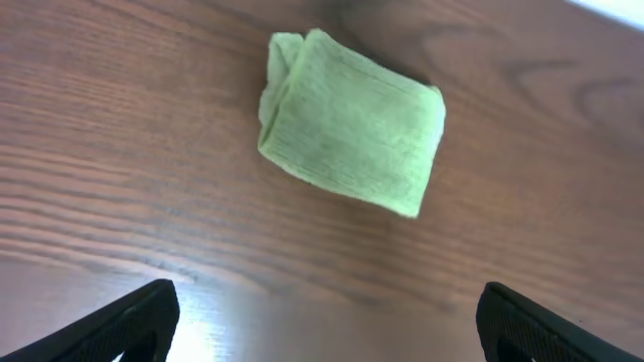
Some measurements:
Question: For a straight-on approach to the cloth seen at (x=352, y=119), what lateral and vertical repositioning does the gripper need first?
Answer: Just 2.2 cm to the right and 0.4 cm up.

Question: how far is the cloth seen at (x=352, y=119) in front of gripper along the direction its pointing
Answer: The cloth seen at (x=352, y=119): 17.9 cm.

